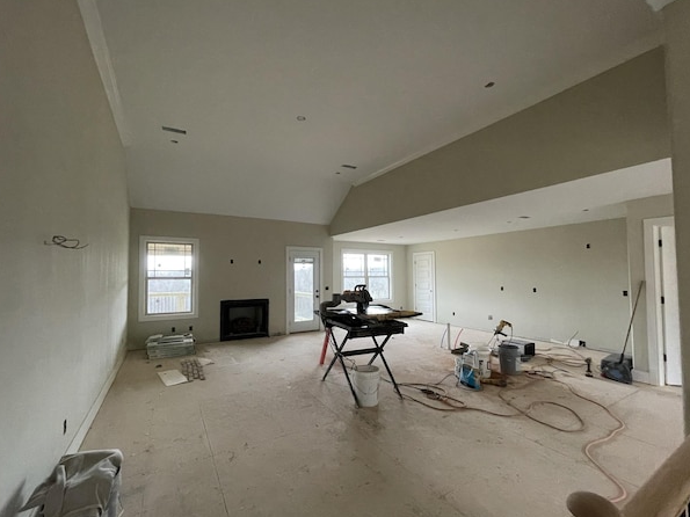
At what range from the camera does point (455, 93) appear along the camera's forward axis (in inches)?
120

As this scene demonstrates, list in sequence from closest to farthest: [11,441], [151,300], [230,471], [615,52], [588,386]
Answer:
[11,441], [230,471], [615,52], [588,386], [151,300]

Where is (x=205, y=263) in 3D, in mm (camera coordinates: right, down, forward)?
(-2975, 113, 6034)

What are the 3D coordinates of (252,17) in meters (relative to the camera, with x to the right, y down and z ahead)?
(-0.69, -1.77, 2.11)

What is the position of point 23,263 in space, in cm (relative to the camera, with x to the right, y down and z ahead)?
(-162, 3, 141)

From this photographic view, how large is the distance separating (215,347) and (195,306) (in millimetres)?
950

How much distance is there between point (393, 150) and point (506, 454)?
3.98m

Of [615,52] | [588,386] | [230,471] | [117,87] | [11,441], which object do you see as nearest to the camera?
[11,441]

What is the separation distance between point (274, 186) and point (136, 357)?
396 cm

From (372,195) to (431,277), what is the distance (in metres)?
4.00

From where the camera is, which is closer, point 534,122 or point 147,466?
point 147,466

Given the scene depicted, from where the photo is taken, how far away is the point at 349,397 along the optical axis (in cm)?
335

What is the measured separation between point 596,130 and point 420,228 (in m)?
3.52

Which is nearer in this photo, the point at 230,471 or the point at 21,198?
the point at 21,198

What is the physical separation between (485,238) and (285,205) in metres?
5.08

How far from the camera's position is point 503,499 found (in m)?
1.85

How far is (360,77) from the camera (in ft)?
9.11

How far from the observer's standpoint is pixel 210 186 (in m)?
5.39

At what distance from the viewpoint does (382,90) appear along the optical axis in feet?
9.82

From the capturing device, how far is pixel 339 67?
2651mm

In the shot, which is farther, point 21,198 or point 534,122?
point 534,122

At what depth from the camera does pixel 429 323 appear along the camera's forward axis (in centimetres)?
822

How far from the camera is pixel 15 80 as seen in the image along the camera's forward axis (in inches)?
51.2
